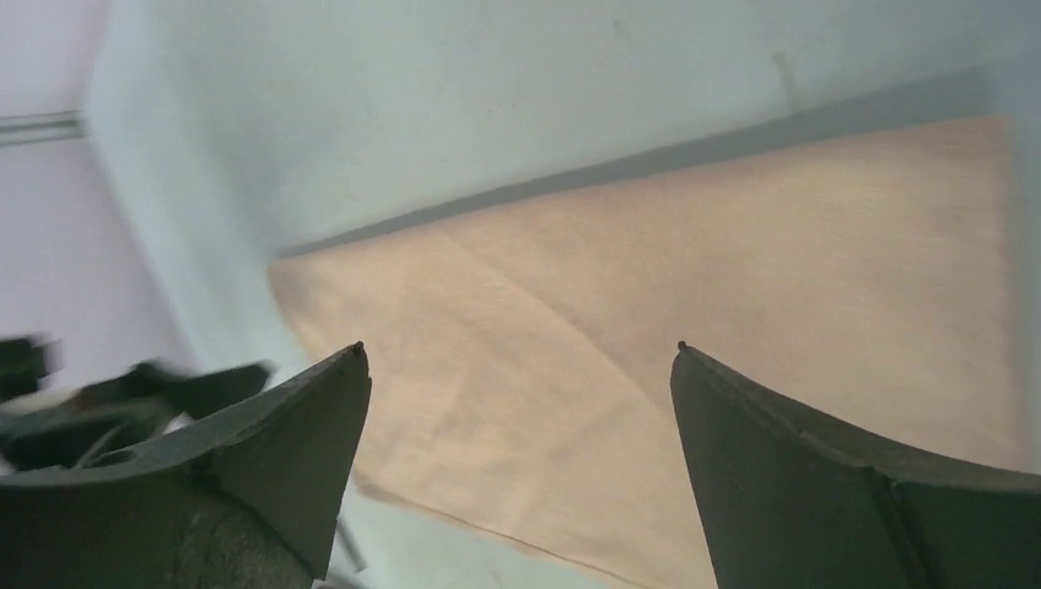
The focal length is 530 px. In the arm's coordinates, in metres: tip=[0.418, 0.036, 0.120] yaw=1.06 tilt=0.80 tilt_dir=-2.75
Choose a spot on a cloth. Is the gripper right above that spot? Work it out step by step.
Cloth: at (812, 258)
Going straight down, the gripper lands at: (676, 254)
Error right in the image ≈ 0.051 m
Error up in the image ≈ 0.010 m
Image right, in the arm's axes = (cos(yaw), sin(yaw)) = (cos(1.06), sin(1.06)) = (0.489, 0.872)
Image up, in the arm's axes = (-sin(yaw), cos(yaw)) = (-0.872, 0.489)
Move = error right · image right + error up · image up = 0.051 · (0.489, 0.872) + 0.010 · (-0.872, 0.489) = (0.016, 0.049) m
New position = tip + move = (0.418, 0.036) + (0.016, 0.049) = (0.434, 0.085) m
Distance to move = √(0.016² + 0.049²) = 0.052 m
Lined up (within 0.02 m)? 0.052 ≥ 0.02, so no
